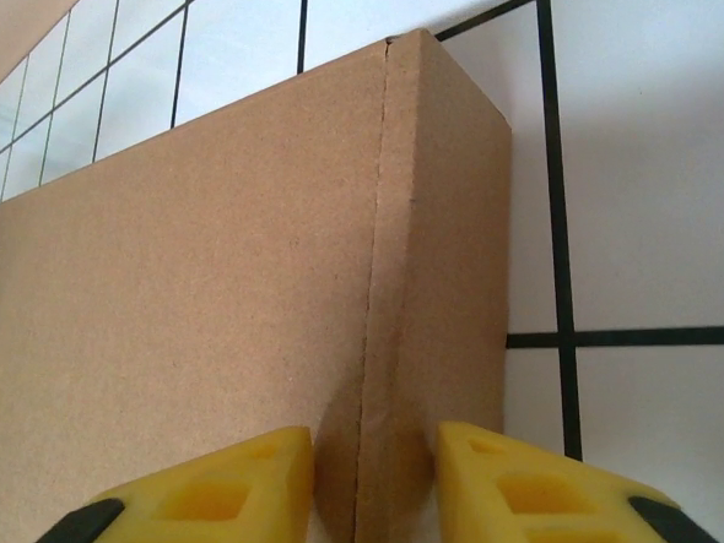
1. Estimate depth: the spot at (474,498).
It's about 6.4 cm away.
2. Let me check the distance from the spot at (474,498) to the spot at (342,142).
7.9 cm or so.
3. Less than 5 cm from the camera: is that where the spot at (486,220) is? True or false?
false
